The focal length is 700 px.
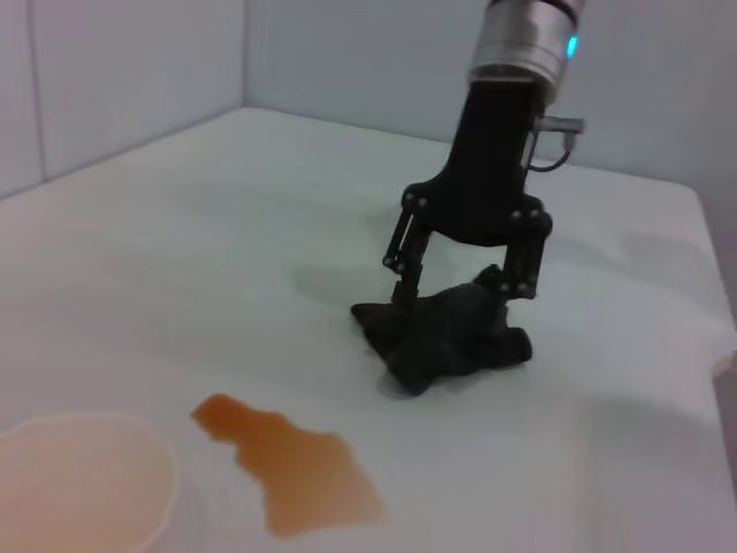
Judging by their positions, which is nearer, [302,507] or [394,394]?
[302,507]

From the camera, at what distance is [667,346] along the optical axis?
50.0 cm

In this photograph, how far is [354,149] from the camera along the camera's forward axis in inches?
33.51

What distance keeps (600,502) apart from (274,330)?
0.727ft

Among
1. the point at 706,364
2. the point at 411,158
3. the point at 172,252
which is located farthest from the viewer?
the point at 411,158

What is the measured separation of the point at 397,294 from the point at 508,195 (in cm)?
10.4

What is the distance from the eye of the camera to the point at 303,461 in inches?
13.95

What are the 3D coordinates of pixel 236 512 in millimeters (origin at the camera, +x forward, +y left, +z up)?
(320, 56, -106)

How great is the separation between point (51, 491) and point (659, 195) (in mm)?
750

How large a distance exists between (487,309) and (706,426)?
0.145 m

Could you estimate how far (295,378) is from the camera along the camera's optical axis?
417 mm

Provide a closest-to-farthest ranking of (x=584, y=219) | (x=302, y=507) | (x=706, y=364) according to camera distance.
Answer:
(x=302, y=507) < (x=706, y=364) < (x=584, y=219)

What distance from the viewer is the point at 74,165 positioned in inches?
26.76

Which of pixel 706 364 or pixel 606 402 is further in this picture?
pixel 706 364

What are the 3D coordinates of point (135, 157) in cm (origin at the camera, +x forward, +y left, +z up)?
(73.5, 23.5, 12.8)

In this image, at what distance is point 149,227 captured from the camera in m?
0.586

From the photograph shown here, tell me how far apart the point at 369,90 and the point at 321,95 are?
67mm

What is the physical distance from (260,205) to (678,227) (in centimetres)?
42.2

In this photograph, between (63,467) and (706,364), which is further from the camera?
(706,364)

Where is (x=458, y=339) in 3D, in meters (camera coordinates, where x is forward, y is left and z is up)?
(0.434, -0.061, -0.037)

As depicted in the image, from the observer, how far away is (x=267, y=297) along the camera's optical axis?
50.1 cm

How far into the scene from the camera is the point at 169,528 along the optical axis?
12.18 inches

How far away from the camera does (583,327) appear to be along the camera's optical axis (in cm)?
51.0
